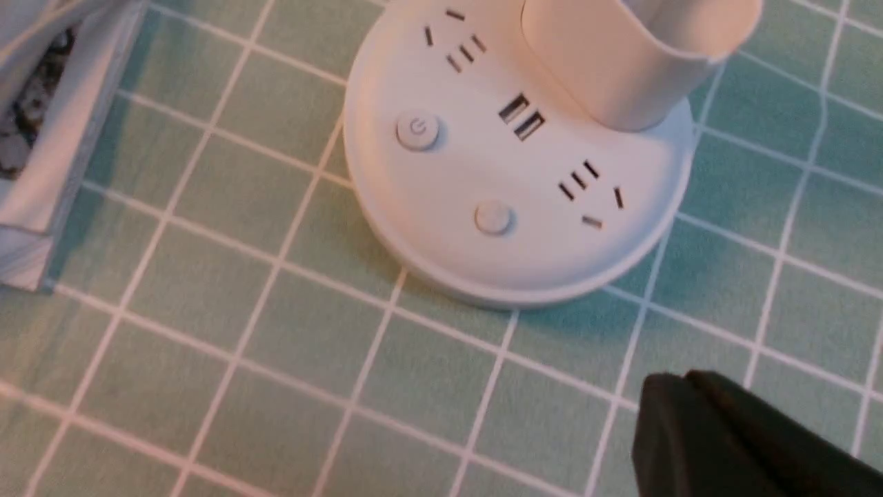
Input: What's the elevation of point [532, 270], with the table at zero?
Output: Relative to the table, the height of point [532, 270] is 3.0 centimetres.
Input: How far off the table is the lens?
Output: The lens's height over the table is 24.7 centimetres.
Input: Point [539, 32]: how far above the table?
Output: Measured up from the table, point [539, 32] is at 4.2 centimetres.
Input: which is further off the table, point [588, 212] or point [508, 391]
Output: The one that's higher is point [588, 212].
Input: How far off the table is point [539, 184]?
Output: Measured up from the table, point [539, 184] is at 3.1 centimetres.
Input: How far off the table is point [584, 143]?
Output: Measured up from the table, point [584, 143] is at 3.1 centimetres.
